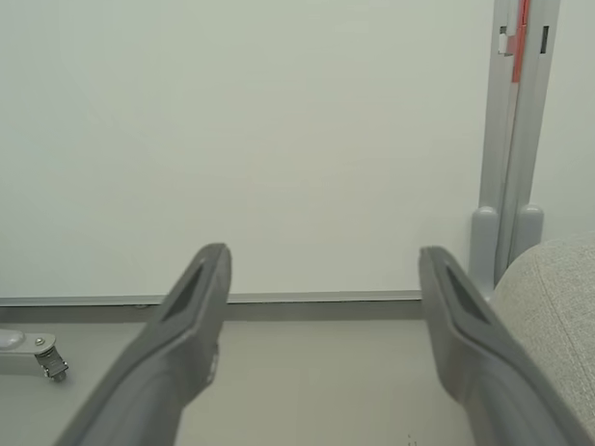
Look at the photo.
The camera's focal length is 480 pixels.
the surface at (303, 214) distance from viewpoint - 30.5 in.
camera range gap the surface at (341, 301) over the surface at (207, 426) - 8.8 in.
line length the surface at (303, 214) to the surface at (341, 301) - 9.6 in.
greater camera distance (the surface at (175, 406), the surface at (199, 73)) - The surface at (199, 73).
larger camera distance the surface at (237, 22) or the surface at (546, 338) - The surface at (237, 22).
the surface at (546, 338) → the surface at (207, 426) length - 20.5 in.
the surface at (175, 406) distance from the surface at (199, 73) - 26.3 in.
